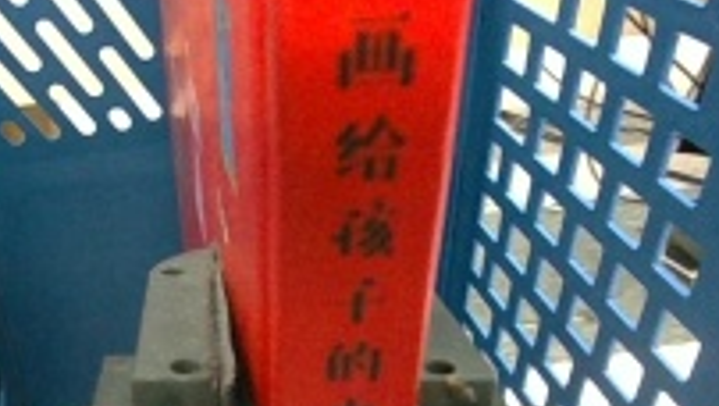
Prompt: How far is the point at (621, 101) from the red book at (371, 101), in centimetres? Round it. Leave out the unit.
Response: 15

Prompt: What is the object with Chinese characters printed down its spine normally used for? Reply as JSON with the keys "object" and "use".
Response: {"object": "book", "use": "reading"}

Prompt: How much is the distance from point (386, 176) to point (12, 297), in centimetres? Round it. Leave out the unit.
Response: 22

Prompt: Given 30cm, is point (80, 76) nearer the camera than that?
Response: Yes.

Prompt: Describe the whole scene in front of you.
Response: A thick red book stands upright in the middle, with black Chinese characters running down its spine. Your grey gripper jaws are on either side of it at the bottom of the view. Blue plastic walls with slots and diamond-shaped holes surround it, and a bright background shows through the openings.

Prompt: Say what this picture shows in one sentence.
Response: A red book with black Chinese characters on its spine stands upright between grey gripper jaws, with blue perforated plastic walls around it.

